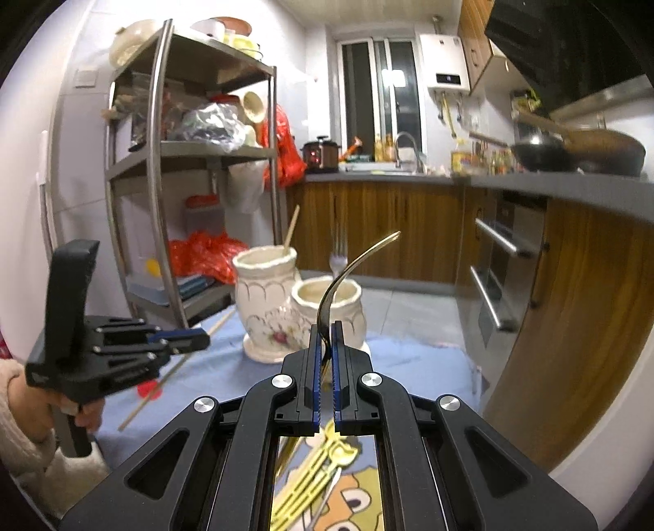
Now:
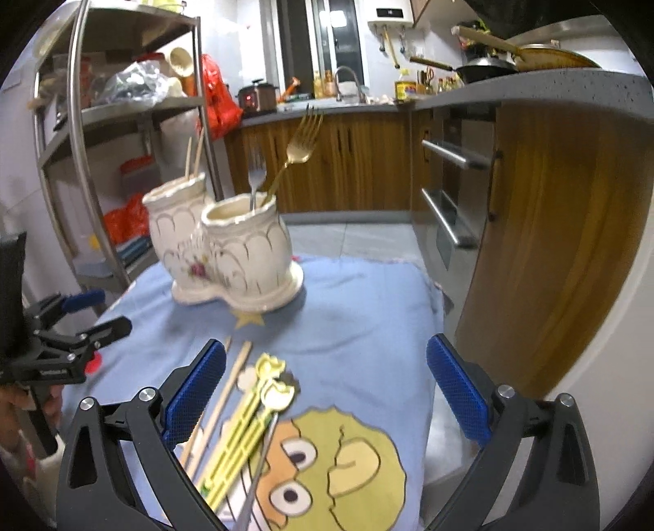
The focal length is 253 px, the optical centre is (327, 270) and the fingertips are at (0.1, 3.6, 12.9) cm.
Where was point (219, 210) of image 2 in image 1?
[306, 288]
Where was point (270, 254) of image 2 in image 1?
[351, 337]
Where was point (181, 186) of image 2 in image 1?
[276, 262]
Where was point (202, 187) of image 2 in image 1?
[292, 265]
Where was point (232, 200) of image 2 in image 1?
[317, 279]
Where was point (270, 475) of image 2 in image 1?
[328, 515]
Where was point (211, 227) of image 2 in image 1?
[304, 307]
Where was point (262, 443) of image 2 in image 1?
[325, 490]
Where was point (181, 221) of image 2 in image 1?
[272, 292]
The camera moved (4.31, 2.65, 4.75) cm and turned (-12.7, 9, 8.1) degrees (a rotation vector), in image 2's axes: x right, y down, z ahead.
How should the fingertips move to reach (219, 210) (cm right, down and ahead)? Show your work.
Match in image 1: (306, 288)
Lens distortion: too large to triangulate
Depth by eye ≈ 25.2 cm
Right of the camera ≈ -11.8 cm
Down from the camera ≈ -6.5 cm
Offset = (right, down, depth) - fingertips = (-11.8, -6.5, 25.2) - (0.1, 3.6, 12.9) = (-11.9, -10.1, 12.3) cm
Between the fingers? no
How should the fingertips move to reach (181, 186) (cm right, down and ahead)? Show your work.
Match in image 1: (276, 262)
Lens distortion: too large to triangulate
Depth by eye ≈ 21.5 cm
Right of the camera ≈ -14.9 cm
Down from the camera ≈ -8.5 cm
Offset = (right, down, depth) - fingertips = (-14.9, -8.5, 21.5) - (0.1, 3.6, 12.9) = (-15.0, -12.1, 8.6) cm
Between the fingers? no
